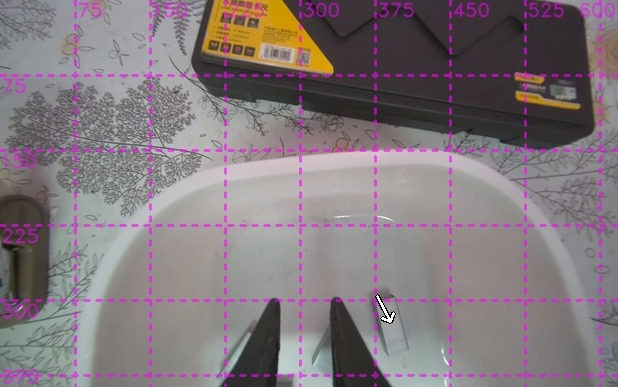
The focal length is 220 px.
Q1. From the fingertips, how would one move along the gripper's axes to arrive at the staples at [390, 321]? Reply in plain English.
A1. Reaching the staples at [390, 321] means the fingers travel 5 centimetres to the right, 3 centimetres down and 2 centimetres forward.

